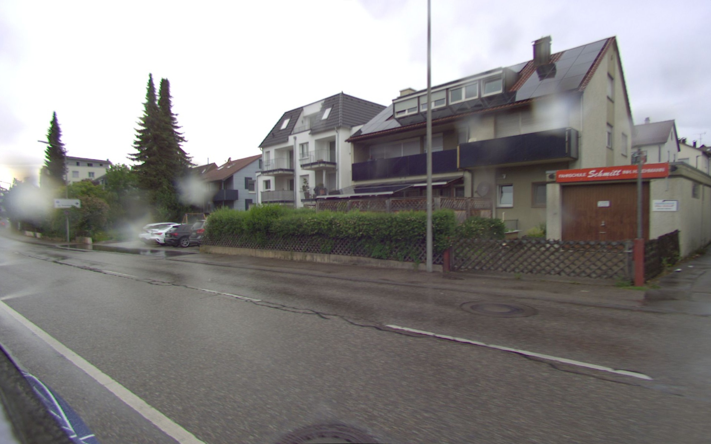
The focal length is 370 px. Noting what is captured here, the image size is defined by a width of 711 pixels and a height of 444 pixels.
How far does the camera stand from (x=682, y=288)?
23.2 ft

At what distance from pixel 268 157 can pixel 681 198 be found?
32.7 m

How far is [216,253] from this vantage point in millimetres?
17868

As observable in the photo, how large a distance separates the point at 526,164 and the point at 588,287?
37.7 feet

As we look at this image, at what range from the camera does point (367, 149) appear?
27491 millimetres

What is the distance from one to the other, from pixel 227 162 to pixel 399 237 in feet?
151

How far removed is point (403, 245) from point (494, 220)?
4077mm

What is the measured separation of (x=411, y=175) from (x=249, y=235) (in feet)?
36.3

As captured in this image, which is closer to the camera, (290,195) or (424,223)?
(424,223)

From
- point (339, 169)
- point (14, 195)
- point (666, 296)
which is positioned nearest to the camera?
point (666, 296)

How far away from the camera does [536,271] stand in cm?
890

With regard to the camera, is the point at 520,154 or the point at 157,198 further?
the point at 157,198

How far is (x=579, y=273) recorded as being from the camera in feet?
27.4

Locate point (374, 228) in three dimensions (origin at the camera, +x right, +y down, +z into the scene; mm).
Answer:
(788, 252, 11674)

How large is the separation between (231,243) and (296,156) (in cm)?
1795

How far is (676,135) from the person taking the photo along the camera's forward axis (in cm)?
4561

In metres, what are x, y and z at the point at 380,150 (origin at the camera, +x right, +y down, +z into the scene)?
(2.23, -4.95, 26.74)

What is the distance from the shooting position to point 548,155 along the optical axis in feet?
52.8

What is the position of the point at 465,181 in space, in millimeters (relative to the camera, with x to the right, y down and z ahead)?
(6321, -2089, 20207)

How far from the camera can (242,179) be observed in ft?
149

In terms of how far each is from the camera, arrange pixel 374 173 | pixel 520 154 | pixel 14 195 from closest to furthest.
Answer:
pixel 520 154 → pixel 374 173 → pixel 14 195

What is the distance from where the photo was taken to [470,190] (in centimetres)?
2004
